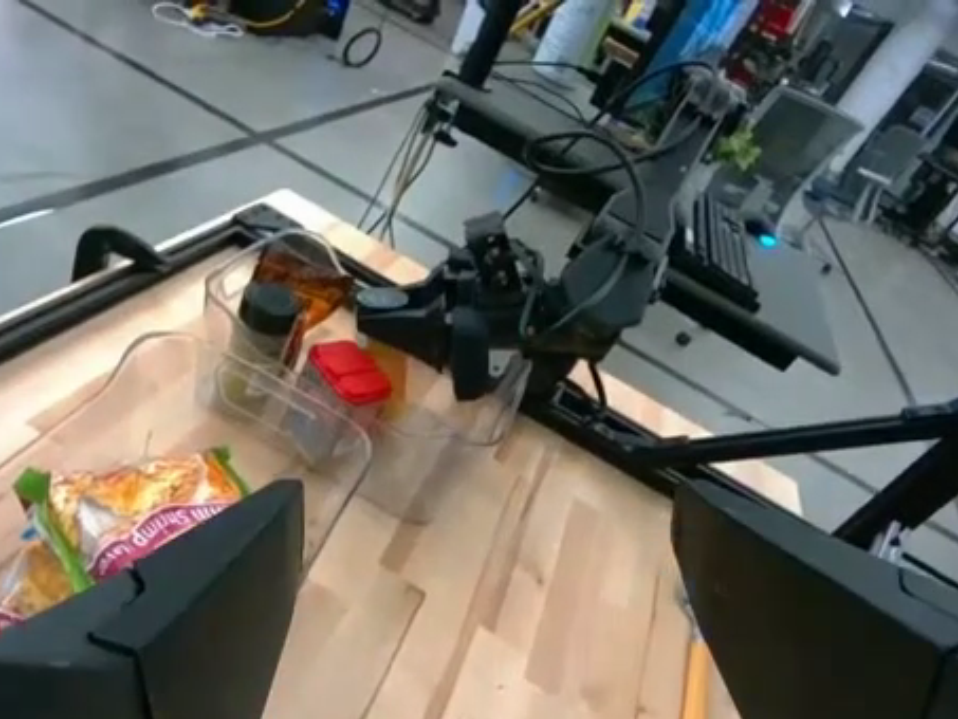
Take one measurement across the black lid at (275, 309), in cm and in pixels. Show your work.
Real size: about 4.5 cm
Edge pixels: (240, 309), (301, 309)
Size in the image = 301 - 240 = 61 px
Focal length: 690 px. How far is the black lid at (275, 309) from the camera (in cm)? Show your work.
Distance from the camera = focal length * real size / size in the image = 690 * 4.5 / 61 = 50.9 cm
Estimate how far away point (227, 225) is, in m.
0.756
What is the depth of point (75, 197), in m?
2.312
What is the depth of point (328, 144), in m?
3.468
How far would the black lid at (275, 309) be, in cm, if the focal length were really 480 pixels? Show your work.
Distance from the camera = focal length * real size / size in the image = 480 * 4.5 / 61 = 35.4 cm
